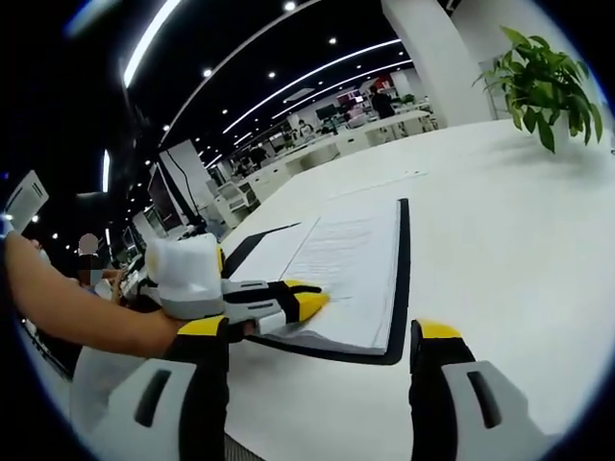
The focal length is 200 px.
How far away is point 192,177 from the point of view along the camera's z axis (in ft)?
13.587

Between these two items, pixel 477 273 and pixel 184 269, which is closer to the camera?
pixel 184 269

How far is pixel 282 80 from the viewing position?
4.010m

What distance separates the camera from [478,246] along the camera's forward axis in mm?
197

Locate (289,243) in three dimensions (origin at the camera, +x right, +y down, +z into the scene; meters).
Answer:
(-0.056, 0.017, 0.430)

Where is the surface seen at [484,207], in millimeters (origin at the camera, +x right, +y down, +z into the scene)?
(270, -44, 239)

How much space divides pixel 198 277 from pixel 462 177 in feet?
1.608

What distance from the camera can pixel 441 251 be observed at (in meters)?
0.227

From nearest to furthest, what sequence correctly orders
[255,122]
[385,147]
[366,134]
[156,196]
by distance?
[156,196]
[385,147]
[366,134]
[255,122]

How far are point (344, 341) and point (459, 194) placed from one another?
322 mm

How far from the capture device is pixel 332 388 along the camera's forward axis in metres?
0.149

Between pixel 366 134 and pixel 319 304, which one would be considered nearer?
pixel 319 304

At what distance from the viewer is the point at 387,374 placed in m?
0.140

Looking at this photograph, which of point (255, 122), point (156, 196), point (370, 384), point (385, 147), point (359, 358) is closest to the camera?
point (370, 384)

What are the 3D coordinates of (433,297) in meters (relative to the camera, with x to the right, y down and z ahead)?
(0.125, 0.066, 0.182)

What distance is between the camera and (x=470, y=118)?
1.683 meters

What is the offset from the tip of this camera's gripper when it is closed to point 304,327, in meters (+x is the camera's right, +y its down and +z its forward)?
(-0.017, 0.043, 0.090)

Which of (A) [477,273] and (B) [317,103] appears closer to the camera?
(A) [477,273]

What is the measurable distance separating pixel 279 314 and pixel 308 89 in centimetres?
694.0

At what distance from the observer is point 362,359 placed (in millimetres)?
163

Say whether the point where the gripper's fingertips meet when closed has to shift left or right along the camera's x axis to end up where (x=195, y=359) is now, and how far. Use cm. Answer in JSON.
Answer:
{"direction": "left", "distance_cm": 7.2}

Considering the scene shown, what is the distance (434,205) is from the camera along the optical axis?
0.316 meters

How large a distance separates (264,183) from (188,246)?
2884 mm

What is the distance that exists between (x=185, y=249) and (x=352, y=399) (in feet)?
0.646

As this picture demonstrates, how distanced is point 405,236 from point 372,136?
2.581 meters

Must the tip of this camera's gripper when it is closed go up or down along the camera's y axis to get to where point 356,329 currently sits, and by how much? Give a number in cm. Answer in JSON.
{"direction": "down", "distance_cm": 3.2}

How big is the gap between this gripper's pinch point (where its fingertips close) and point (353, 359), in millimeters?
80
